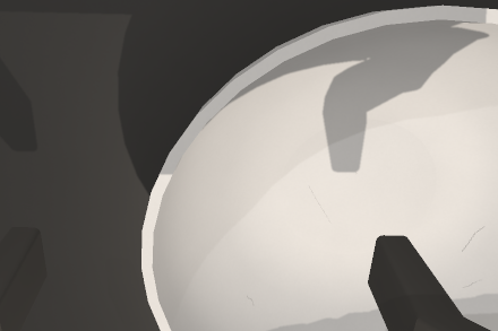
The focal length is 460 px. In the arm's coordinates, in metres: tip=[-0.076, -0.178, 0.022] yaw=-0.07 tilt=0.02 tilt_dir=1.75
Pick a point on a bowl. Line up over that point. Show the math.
Bowl: at (333, 179)
Where the gripper would land: (208, 214)
Gap right in the image ≈ 0.042 m
Gap up in the image ≈ 0.009 m
Image right, in the arm's axes = (cos(yaw), sin(yaw)) = (cos(-0.07), sin(-0.07)) = (0.998, -0.070)
Image up, in the arm's axes = (-sin(yaw), cos(yaw)) = (0.070, 0.998)
Move = gap right × image right + gap up × image up = 0.042 × (0.998, -0.070) + 0.009 × (0.070, 0.998) = (0.043, 0.006) m
New position = tip + move = (-0.076, -0.178) + (0.043, 0.006) = (-0.033, -0.172) m
Length of the move = √(0.043² + 0.006²) = 0.043 m
Lined up before the move (within 0.02 m)? 0.043 ≥ 0.02, so no
